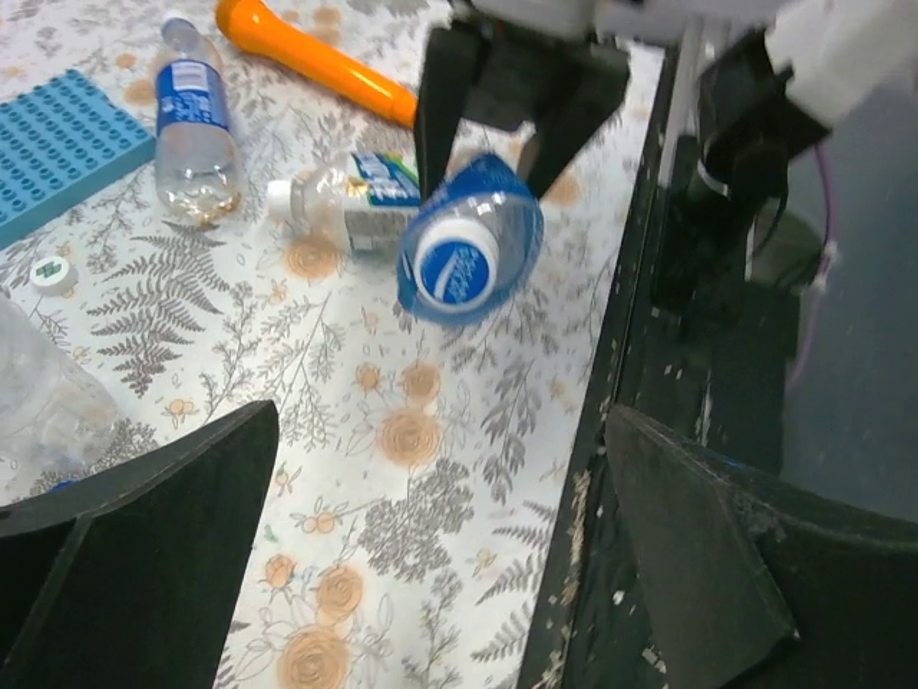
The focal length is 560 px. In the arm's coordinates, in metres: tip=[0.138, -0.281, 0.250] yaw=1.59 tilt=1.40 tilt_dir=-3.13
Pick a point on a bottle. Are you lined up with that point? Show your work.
Bottle: pixel (198, 172)
Going straight down, the gripper lands at: (434, 564)
Error right in the image ≈ -0.188 m
Error up in the image ≈ 0.273 m
Image right, in the arm's axes = (cos(yaw), sin(yaw)) = (cos(1.59), sin(1.59)) = (-0.019, 1.000)
Image up, in the arm's axes = (-sin(yaw), cos(yaw)) = (-1.000, -0.019)
Move = error right · image right + error up · image up = -0.188 · (-0.019, 1.000) + 0.273 · (-1.000, -0.019) = (-0.269, -0.193) m
Target = tip + move = (0.138, -0.281) + (-0.269, -0.193) = (-0.131, -0.474) m
Length of the move = √((-0.269)² + (-0.193)²) = 0.331 m
Lined up (within 0.02 m)? 0.331 ≥ 0.02, so no
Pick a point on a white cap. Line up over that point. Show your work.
White cap: pixel (52, 276)
Going straight down, the gripper lands at: (434, 564)
Error right in the image ≈ -0.293 m
Error up in the image ≈ 0.198 m
Image right, in the arm's axes = (cos(yaw), sin(yaw)) = (cos(1.59), sin(1.59)) = (-0.019, 1.000)
Image up, in the arm's axes = (-sin(yaw), cos(yaw)) = (-1.000, -0.019)
Move = error right · image right + error up · image up = -0.293 · (-0.019, 1.000) + 0.198 · (-1.000, -0.019) = (-0.192, -0.297) m
Target = tip + move = (0.138, -0.281) + (-0.192, -0.297) = (-0.054, -0.578) m
Length of the move = √((-0.192)² + (-0.297)²) = 0.354 m
Lined up before moving (within 0.02 m)? 0.354 ≥ 0.02, so no
